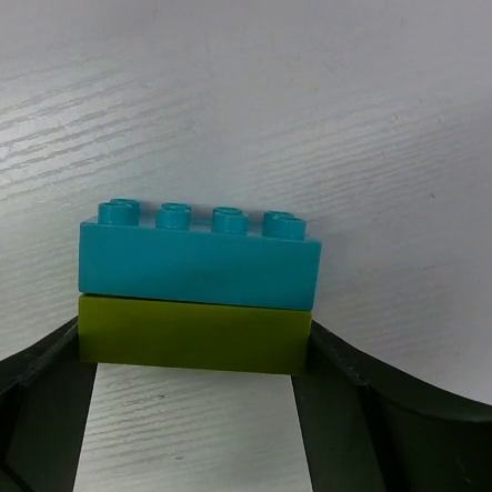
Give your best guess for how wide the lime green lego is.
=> 1.9cm or so.
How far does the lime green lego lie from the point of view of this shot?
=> Close to 12.0cm.
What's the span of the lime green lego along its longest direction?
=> It measures roughly 6.3cm.
